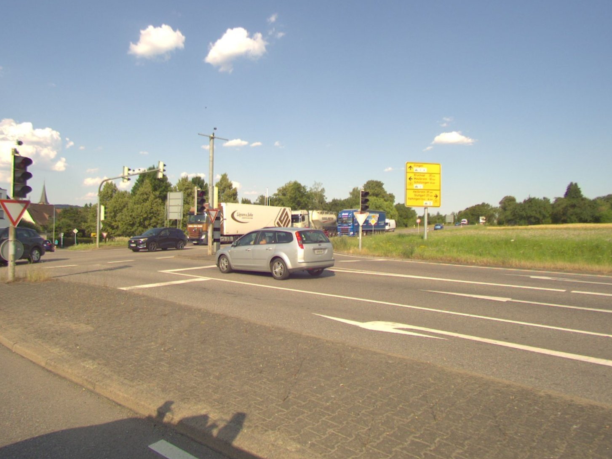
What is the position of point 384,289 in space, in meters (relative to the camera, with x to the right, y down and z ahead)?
(1.84, 1.39, 10.26)

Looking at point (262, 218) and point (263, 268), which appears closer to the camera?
point (263, 268)

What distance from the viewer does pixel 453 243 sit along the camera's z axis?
73.0 ft

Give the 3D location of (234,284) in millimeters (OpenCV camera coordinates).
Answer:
(-1962, 1456, 11364)

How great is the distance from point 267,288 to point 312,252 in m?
1.92

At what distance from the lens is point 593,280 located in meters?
12.2

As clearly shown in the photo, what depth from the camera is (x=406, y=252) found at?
63.7 feet

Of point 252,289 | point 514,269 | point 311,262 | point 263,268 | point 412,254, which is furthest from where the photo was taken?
point 412,254

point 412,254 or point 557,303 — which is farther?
point 412,254

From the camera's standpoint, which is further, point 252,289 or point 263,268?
point 263,268

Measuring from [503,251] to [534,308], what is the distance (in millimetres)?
10840

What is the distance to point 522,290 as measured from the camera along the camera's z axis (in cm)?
1026

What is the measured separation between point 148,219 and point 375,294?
174 ft

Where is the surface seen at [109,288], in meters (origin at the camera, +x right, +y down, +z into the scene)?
(-4.53, 1.33, 9.32)

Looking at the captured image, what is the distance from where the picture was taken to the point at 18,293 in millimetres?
8677

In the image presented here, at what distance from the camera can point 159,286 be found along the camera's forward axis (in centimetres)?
1077

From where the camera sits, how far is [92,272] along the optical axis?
47.7 feet

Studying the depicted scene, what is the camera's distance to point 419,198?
24.8 metres

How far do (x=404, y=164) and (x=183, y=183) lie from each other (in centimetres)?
4044

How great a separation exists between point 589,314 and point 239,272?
9.74 metres

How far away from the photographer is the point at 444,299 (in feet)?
29.7

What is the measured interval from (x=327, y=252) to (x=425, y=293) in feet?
11.0

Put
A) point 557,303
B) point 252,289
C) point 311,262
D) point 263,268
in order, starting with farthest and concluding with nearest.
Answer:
point 263,268 → point 311,262 → point 252,289 → point 557,303
